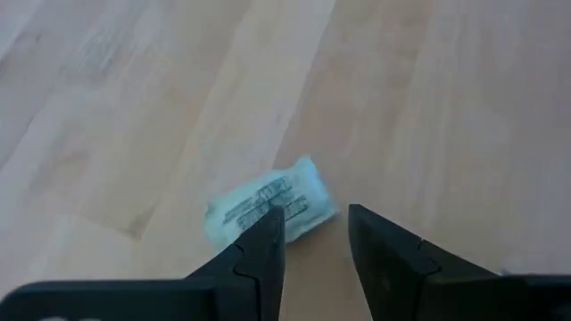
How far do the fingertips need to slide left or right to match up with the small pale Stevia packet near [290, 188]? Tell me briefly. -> Probably 0.9cm to the left.
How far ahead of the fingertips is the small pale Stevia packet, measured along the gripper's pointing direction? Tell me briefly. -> About 1.4cm, forward only.
